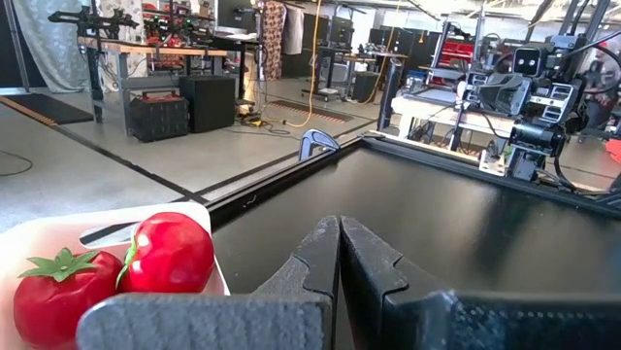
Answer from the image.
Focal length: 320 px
(1) Which is closer to where the photo was taken from, point (314,103) or point (195,276)?
Solution: point (195,276)
(2) is point (442,76) nearer to camera compared to point (512,79)
Reply YES or NO.
Solution: NO
(3) Need depth of point (167,120) from the camera. Give it in millimetres. Leave out the unit.
Solution: 3134
(4) I'd like the distance from the camera to point (305,179). Give it in millimetres. Leave out the unit.
Solution: 558
(5) How far from the camera would you say point (542,245) is? Give it in millimetres. Leave out the unit.
Solution: 444
